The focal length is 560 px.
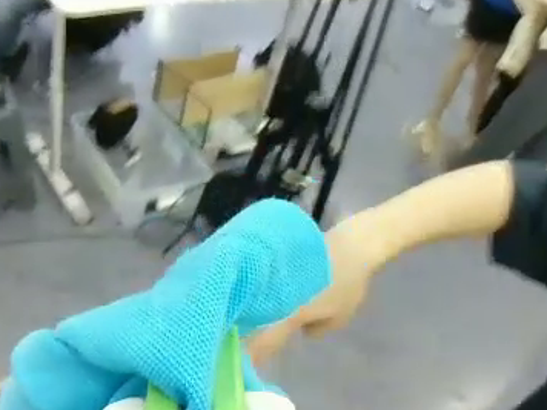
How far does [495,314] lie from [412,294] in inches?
15.51

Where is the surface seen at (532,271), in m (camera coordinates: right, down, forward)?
(0.279, 0.068, 0.555)

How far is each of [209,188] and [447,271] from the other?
103.7 cm

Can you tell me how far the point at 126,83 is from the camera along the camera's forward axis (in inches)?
102.18

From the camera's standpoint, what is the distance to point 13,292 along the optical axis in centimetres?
162.9

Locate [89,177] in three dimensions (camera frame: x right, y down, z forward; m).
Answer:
(-0.706, -0.110, 2.080)

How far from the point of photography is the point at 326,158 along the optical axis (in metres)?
1.44

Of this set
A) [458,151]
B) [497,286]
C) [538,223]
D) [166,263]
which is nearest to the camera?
[538,223]

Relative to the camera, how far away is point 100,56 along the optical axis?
106.69 inches

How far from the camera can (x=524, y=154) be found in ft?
7.28

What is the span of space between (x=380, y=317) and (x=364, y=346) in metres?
0.15

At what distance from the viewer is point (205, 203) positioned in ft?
6.89

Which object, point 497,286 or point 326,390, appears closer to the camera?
point 326,390

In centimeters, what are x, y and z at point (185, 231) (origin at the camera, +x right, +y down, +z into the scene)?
(-32.0, 9.5, 201.7)

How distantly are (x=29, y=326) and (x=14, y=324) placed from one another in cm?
4.9

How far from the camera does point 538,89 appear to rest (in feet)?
6.50

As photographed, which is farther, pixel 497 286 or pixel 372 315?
pixel 497 286

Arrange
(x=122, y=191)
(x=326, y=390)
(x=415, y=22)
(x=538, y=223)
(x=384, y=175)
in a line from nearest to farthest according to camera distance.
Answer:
(x=538, y=223), (x=326, y=390), (x=122, y=191), (x=384, y=175), (x=415, y=22)

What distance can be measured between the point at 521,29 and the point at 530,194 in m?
1.72

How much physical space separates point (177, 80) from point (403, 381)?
141.1 centimetres

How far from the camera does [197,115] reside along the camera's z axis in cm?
214.6

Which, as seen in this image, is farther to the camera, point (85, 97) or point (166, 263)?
point (85, 97)

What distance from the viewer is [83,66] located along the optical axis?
2602 mm
